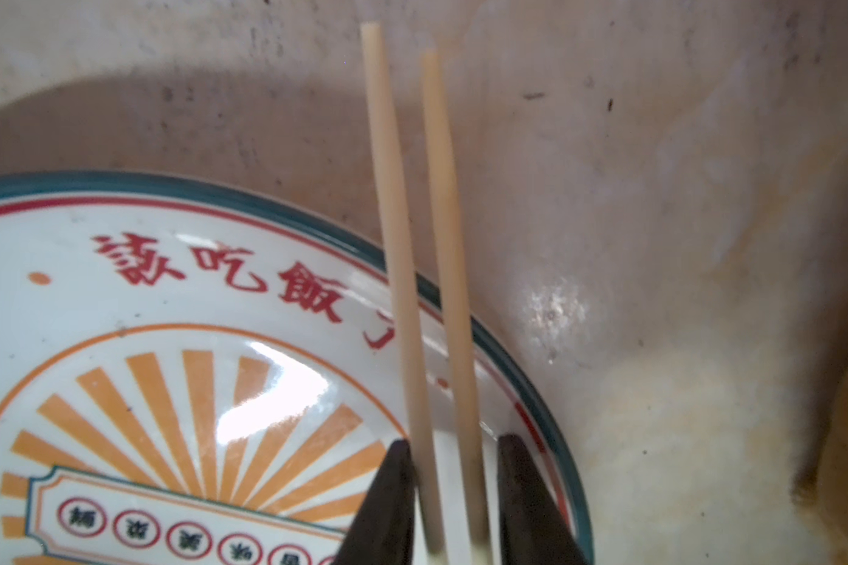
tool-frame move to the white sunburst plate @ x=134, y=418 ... Left 3.3 in / up 0.1 in / forward 0.5 in
